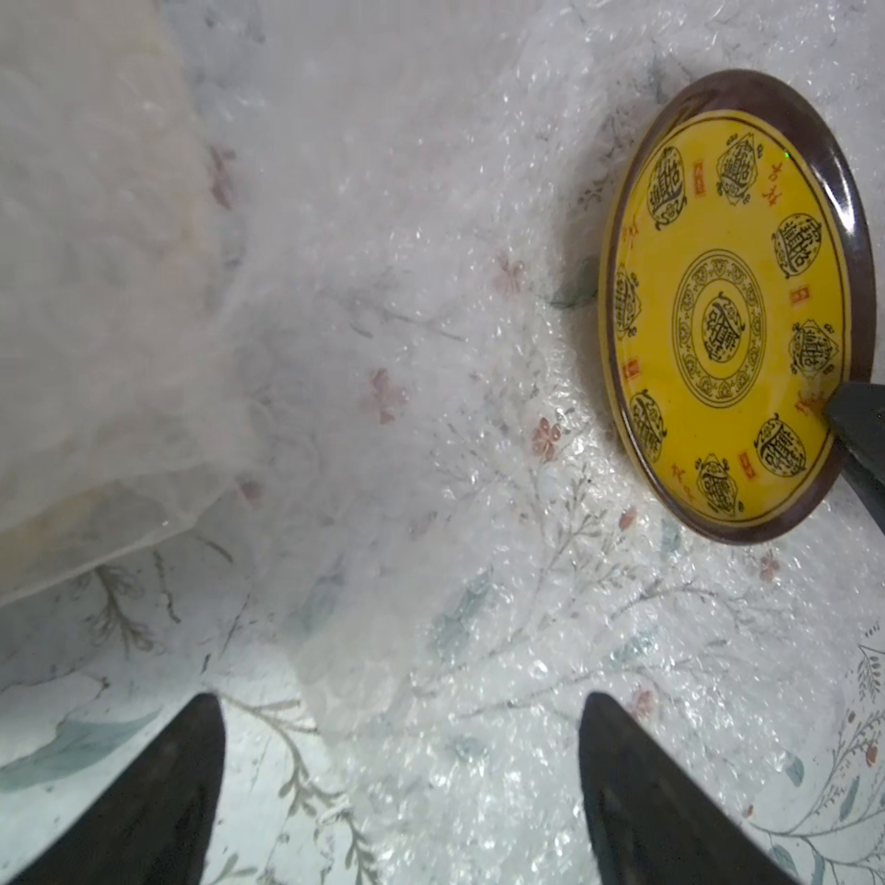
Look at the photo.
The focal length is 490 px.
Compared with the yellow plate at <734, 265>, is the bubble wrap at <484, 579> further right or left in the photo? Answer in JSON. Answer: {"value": "left"}
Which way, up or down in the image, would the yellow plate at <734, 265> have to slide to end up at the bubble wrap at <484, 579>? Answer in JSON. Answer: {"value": "down"}
